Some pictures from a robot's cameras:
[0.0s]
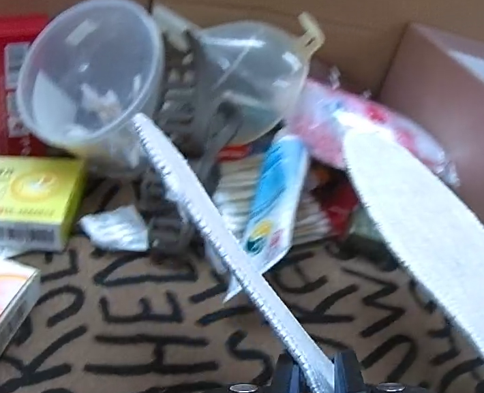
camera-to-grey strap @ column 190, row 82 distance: 272 mm
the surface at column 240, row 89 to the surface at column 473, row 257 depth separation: 130 mm
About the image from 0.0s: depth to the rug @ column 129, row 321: 248 mm
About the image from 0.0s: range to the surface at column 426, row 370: 252 mm
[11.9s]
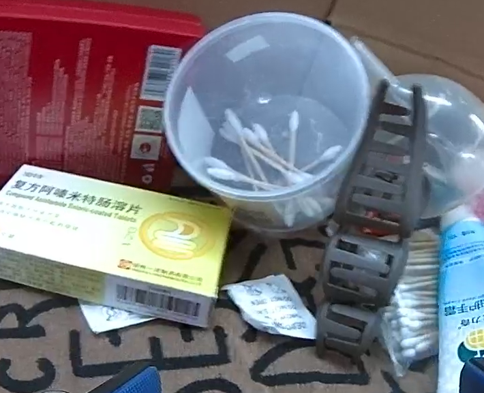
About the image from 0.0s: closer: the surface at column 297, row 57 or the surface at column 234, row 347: The surface at column 234, row 347
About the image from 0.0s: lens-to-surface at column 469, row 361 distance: 260 mm
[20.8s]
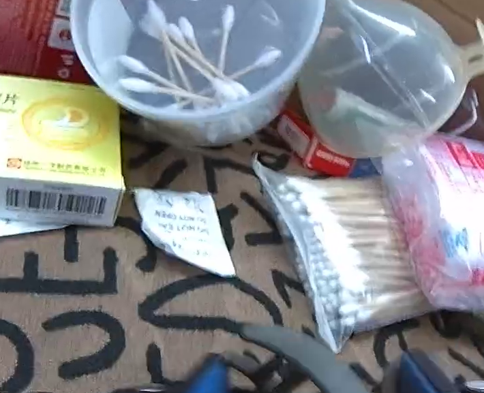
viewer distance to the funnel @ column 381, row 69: 222 mm
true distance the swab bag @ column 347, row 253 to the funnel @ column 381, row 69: 86 mm
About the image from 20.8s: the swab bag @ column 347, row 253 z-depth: 210 mm
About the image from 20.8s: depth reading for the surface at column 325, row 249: 207 mm
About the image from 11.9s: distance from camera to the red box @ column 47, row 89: 244 mm
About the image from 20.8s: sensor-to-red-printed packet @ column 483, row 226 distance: 212 mm
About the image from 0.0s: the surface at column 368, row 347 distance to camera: 260 mm
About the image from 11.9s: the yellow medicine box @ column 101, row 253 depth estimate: 218 mm
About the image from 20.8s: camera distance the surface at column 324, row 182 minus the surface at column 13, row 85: 32 mm
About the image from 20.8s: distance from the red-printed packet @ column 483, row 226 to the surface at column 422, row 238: 29 mm
